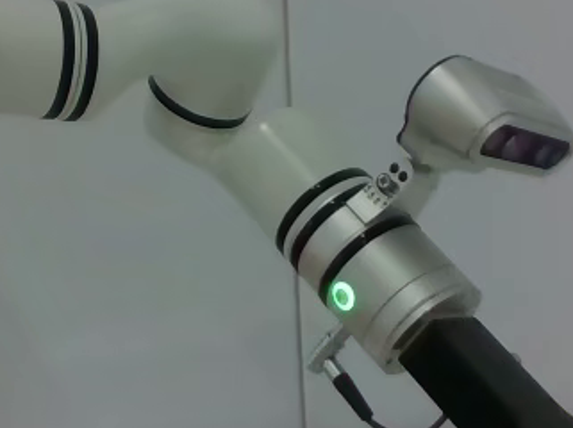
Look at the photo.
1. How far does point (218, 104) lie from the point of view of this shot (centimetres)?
About 56.6 centimeters.
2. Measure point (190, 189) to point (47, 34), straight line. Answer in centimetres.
About 31.8 centimeters.
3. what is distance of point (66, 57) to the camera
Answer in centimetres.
About 49.8 centimeters.
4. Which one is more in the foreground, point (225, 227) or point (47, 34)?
Point (47, 34).
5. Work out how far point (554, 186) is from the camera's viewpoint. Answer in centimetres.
About 84.8 centimeters.
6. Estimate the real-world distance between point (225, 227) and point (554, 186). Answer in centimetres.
About 25.4 centimeters.
